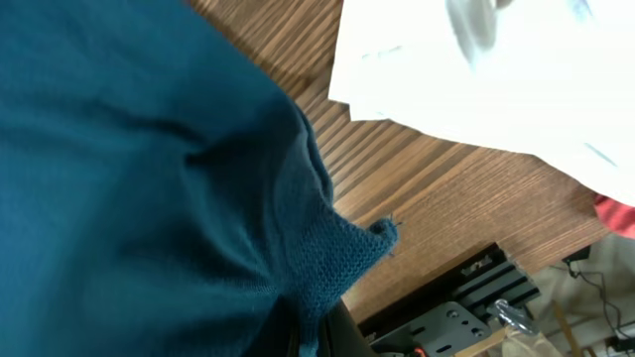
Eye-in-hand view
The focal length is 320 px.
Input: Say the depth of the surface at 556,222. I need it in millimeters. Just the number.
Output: 247
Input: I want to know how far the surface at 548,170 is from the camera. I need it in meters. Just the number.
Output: 0.222
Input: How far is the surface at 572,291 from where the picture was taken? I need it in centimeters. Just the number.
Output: 141.4
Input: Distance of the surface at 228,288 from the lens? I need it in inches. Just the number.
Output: 7.6
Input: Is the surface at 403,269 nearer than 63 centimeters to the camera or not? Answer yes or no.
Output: yes
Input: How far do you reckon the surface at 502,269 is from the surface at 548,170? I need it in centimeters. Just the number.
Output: 8.3
